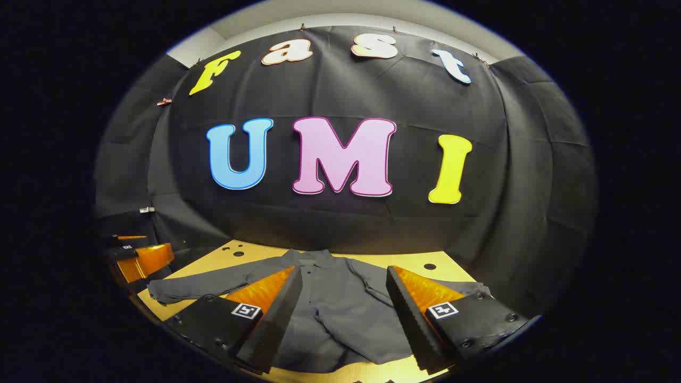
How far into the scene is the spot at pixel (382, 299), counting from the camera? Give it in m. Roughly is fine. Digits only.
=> 0.40
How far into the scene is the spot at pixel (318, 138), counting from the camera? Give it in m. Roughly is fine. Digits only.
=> 0.57
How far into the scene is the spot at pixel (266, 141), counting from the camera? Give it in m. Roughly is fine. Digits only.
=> 0.57
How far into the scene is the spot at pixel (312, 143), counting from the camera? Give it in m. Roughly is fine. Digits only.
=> 0.58
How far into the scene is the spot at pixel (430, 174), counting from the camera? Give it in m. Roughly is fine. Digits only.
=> 0.62
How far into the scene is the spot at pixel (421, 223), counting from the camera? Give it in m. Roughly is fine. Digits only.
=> 0.67
